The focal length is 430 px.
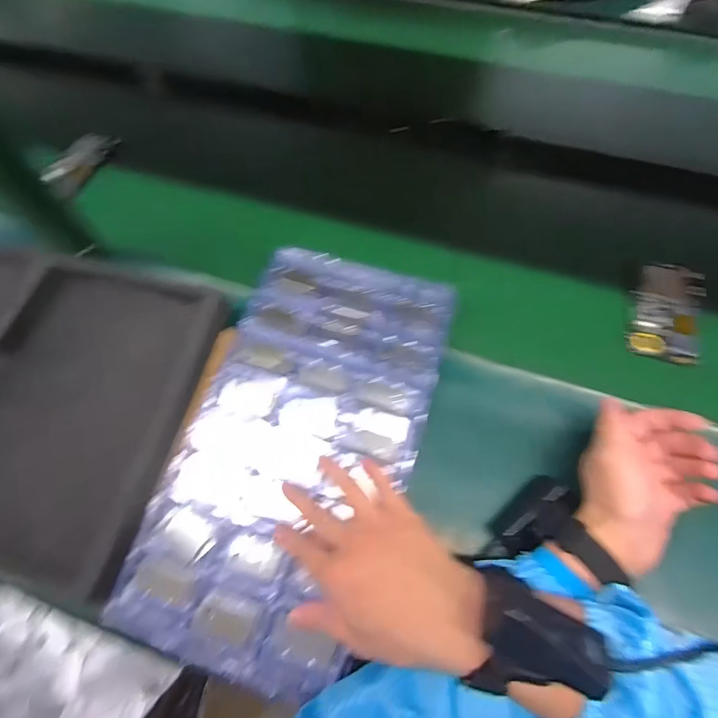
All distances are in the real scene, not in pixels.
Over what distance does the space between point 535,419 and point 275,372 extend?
25.6 cm

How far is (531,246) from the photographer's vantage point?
613mm

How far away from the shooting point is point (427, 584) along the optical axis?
11.14 inches

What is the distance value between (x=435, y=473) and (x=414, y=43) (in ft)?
2.51

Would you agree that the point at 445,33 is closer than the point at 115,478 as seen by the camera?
No

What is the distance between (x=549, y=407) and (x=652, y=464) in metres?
0.10

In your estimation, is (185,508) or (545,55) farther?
(545,55)

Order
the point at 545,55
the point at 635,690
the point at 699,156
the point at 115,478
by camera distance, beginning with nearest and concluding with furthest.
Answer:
the point at 635,690, the point at 115,478, the point at 699,156, the point at 545,55

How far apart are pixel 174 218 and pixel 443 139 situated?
1.256 ft

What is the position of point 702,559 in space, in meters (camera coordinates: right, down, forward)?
(0.373, 0.217, 0.473)

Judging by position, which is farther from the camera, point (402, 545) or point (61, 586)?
point (61, 586)

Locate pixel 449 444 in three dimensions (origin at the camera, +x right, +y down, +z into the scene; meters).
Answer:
(0.090, 0.085, 0.429)

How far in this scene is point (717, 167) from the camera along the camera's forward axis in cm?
61.4

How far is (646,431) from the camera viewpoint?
1.246 ft

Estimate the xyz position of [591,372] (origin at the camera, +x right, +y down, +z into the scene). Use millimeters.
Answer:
(320, 18, 593)

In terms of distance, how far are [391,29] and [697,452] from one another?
2.681ft

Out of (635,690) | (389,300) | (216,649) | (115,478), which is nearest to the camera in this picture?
(635,690)

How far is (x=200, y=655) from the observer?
13.50 inches

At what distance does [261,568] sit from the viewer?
370 mm

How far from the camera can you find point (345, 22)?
76.4cm

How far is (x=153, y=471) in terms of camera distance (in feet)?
1.31

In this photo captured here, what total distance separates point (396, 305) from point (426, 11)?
63.9 cm

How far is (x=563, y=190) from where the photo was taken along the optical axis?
57.4cm
